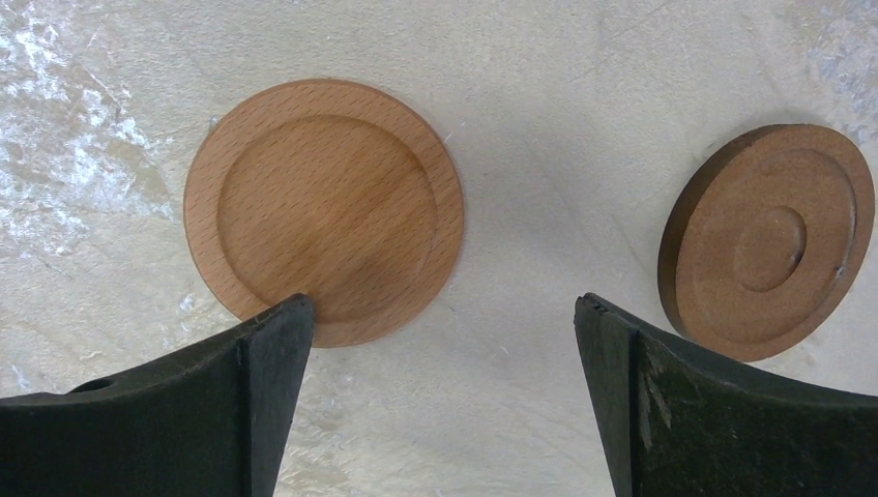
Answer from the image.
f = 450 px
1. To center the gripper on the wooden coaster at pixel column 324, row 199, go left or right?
left
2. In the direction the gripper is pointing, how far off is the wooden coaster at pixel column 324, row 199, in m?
around 0.025 m
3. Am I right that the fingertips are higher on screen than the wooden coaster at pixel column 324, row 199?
no
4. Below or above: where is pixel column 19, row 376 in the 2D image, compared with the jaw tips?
below
